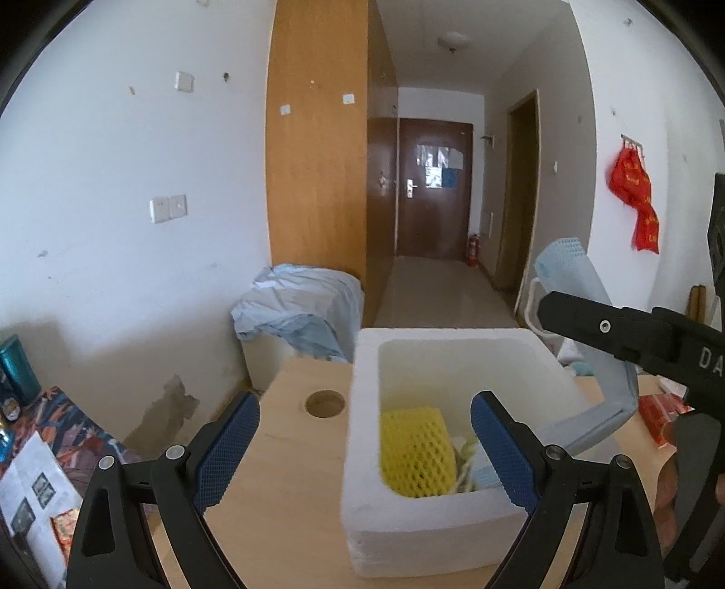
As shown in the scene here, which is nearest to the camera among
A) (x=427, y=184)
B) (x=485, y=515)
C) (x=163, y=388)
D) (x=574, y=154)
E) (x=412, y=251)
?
(x=485, y=515)

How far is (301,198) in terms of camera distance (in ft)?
4.664

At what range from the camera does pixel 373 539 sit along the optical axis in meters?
0.099

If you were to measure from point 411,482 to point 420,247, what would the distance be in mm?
3883

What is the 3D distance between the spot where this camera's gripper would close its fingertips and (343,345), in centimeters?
125.5

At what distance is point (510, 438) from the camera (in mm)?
78

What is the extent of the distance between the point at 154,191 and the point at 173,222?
154 millimetres

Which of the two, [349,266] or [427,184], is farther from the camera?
[427,184]

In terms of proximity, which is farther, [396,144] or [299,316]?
[396,144]

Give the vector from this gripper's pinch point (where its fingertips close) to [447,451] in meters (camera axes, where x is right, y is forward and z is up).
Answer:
(0.072, 0.080, -0.080)

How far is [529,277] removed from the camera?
1.959 meters

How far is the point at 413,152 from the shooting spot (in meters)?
3.269

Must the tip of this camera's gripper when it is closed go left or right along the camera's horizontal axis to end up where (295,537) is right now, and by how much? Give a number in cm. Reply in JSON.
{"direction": "left", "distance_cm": 6.7}

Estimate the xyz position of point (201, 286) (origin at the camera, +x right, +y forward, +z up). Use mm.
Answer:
(-680, 1026, 122)

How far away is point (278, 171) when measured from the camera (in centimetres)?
136.2

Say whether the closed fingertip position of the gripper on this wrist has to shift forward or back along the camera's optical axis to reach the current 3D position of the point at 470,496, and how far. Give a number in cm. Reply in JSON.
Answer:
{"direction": "back", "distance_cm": 2.5}

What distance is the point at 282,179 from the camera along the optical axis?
138.2cm

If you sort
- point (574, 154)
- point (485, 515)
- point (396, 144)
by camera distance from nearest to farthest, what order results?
point (485, 515) < point (574, 154) < point (396, 144)

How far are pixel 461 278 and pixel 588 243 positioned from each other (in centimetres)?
199.9

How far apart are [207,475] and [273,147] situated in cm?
165.1

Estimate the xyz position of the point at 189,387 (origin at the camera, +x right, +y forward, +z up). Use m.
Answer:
(-0.723, 0.965, -0.298)

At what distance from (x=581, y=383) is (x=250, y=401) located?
1.745 feet

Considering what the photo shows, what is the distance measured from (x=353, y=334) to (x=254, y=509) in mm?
1273

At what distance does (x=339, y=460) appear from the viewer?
29.6cm

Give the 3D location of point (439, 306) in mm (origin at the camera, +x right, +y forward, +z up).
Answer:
(679, 2446, 85)

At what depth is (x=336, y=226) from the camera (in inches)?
57.76

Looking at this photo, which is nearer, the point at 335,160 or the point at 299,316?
the point at 299,316
